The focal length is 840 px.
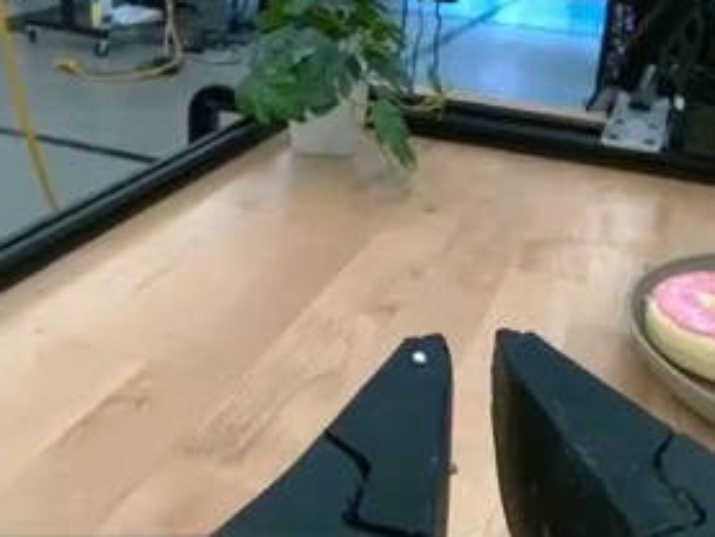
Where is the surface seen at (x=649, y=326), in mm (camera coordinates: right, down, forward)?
(153, 30, 434)

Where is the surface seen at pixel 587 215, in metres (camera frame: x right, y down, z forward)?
(0.174, -0.040, 0.624)

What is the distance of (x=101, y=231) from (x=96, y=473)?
0.791ft

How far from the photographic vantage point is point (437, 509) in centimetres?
6.9

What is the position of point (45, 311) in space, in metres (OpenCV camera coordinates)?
(-0.171, 0.023, 0.467)

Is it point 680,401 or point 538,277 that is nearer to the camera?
point 680,401

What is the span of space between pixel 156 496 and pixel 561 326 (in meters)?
0.24

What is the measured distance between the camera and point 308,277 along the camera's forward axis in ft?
1.69

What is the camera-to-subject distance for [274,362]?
431mm

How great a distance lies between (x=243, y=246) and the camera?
1.810 ft

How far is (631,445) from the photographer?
0.07 m

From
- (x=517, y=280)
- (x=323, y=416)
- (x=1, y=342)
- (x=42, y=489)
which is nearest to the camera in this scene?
(x=42, y=489)

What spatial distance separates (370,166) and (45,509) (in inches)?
16.71

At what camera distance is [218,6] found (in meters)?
4.32

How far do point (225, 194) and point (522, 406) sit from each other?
0.56 meters

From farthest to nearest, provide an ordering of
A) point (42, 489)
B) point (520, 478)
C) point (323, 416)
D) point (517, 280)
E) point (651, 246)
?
point (651, 246)
point (517, 280)
point (323, 416)
point (42, 489)
point (520, 478)

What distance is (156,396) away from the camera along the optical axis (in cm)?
40.2

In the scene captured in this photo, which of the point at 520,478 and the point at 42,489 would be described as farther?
the point at 42,489

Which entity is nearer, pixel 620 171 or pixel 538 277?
pixel 538 277

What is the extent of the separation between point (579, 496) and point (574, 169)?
670 mm

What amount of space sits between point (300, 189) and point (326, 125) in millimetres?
72

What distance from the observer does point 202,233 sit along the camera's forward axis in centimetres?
56.5

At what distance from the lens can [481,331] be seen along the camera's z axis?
465 millimetres
